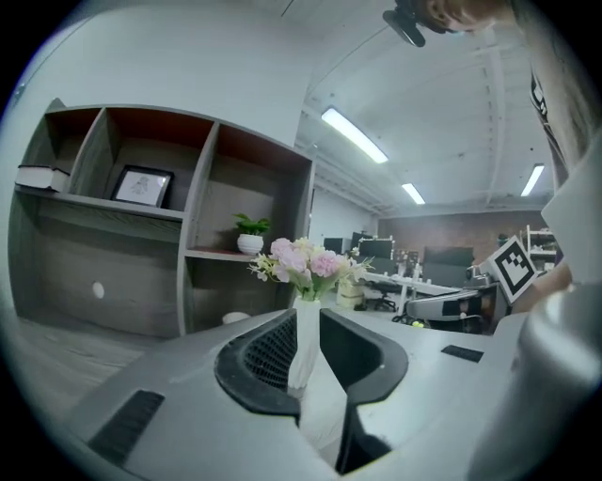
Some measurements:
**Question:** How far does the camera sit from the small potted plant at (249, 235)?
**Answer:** roughly 32.0 centimetres

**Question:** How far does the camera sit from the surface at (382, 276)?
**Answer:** roughly 197.4 centimetres

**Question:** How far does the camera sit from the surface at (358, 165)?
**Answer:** roughly 257.8 centimetres

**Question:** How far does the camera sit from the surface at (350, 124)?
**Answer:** roughly 126.1 centimetres

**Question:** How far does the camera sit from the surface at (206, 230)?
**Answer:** roughly 33.9 centimetres

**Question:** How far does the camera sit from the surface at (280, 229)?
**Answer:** roughly 45.2 centimetres

